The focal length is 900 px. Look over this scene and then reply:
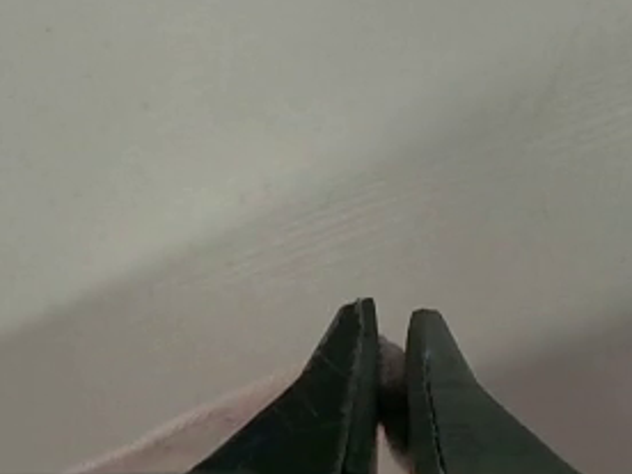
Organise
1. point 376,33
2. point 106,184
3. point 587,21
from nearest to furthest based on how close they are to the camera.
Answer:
point 587,21, point 376,33, point 106,184

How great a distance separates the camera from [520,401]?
1.269 feet

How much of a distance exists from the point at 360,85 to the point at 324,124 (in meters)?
0.026

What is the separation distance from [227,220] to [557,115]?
169 millimetres

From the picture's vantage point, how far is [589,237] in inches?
14.41

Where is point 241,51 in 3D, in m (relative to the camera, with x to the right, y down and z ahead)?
(-0.035, -0.089, 0.434)

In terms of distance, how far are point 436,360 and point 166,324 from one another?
36.2 centimetres

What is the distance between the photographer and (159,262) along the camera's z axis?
46.8cm

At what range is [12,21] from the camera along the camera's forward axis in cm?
49.7

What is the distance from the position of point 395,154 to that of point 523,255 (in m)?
0.073

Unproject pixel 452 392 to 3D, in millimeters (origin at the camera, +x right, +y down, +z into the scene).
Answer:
(16, 18, 106)

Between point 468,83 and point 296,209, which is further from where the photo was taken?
point 296,209

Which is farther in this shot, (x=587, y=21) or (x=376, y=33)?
(x=376, y=33)

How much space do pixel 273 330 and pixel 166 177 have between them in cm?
9.5

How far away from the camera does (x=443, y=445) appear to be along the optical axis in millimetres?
88

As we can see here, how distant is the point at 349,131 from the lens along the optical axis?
412 mm

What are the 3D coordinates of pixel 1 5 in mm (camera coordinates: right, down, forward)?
(-169, -125, 500)

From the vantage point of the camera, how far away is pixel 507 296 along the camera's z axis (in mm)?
385

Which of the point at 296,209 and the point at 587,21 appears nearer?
the point at 587,21

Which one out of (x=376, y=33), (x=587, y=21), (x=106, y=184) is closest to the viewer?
(x=587, y=21)

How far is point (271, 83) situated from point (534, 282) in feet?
0.507

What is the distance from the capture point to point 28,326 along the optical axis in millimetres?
513

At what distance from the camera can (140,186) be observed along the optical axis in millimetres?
469
